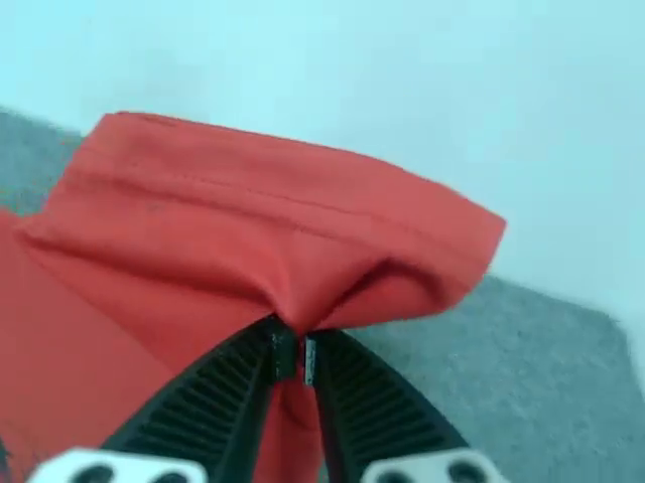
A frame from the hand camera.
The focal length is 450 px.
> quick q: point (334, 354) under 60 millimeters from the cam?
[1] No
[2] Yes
1
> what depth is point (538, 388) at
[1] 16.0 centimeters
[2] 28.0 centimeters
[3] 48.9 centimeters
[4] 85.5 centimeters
3
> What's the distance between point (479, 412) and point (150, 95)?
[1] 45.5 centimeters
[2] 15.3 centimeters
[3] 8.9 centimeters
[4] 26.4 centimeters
1
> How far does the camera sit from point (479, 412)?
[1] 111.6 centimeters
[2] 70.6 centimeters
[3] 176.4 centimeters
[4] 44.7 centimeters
4
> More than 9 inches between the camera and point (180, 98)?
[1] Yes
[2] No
1
